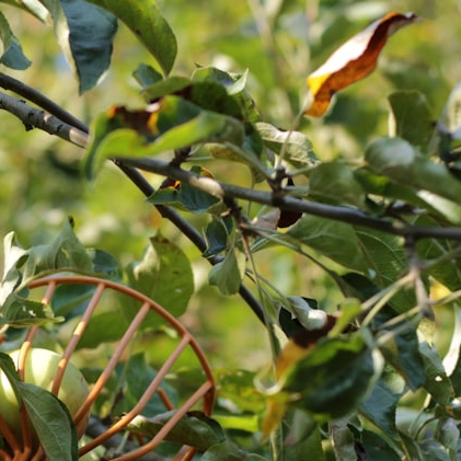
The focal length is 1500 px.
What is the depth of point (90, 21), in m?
0.826
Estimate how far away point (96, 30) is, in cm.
81.9
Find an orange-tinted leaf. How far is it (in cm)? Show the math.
Location: (353, 60)
Edge pixels: (306, 110), (415, 13)
Size in pixels = sqrt((415 - 306)^2 + (110 - 13)^2) = 146 px
Physical size ≈ 7.0 cm
Distance from the camera = focal length * physical size / size in pixels = 1500 * 7.0 / 146 = 71.9 cm
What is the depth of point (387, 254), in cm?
80.0
